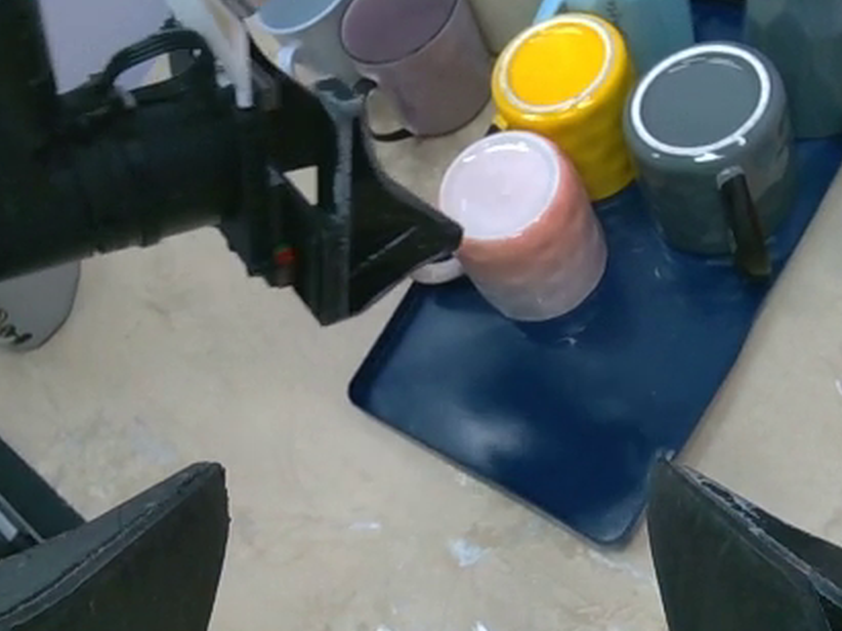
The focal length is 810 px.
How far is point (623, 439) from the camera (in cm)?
46.2
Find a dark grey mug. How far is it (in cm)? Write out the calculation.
Pixel: (705, 121)
Opposite edges: (704, 43), (715, 254)
Span in the image = sqrt((715 - 704)**2 + (254 - 43)**2) = 211 px
Real span ~ 11.6 cm
Distance from the camera = focal length * real span / span in the image = 810 * 11.6 / 211 = 44.5 cm
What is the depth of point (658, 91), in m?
0.436
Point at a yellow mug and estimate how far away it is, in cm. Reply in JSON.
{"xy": [560, 80], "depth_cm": 46.8}
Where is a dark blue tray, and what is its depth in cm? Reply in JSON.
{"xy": [556, 412], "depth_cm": 48.5}
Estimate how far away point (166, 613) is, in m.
0.115
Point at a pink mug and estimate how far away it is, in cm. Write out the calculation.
Pixel: (410, 33)
Opposite edges: (360, 70), (478, 30)
Span in the image = sqrt((478 - 360)**2 + (70 - 30)**2) = 125 px
Real span ~ 8.6 cm
Distance from the camera = focal length * real span / span in the image = 810 * 8.6 / 125 = 55.7 cm
